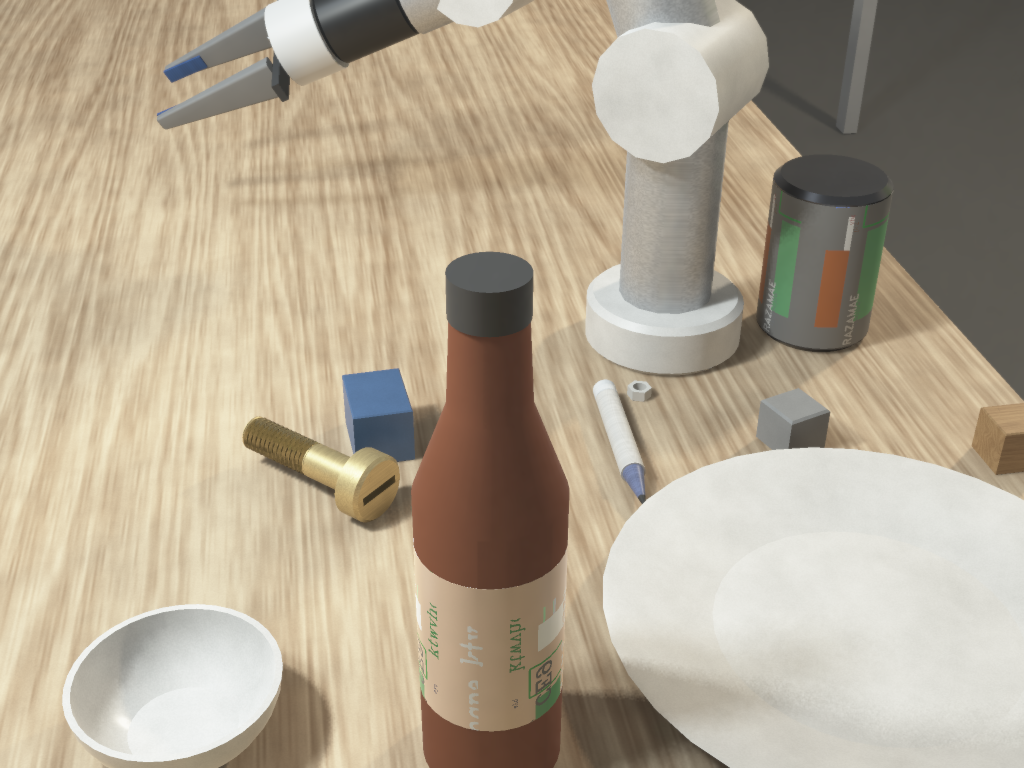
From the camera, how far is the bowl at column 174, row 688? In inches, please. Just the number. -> 22.9
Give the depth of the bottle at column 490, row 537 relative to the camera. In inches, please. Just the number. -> 18.2
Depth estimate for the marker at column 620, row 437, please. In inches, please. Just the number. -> 28.9
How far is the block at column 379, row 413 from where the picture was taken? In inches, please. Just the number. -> 28.2
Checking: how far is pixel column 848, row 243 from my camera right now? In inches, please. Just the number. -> 31.2
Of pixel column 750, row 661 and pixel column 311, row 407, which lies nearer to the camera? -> pixel column 750, row 661
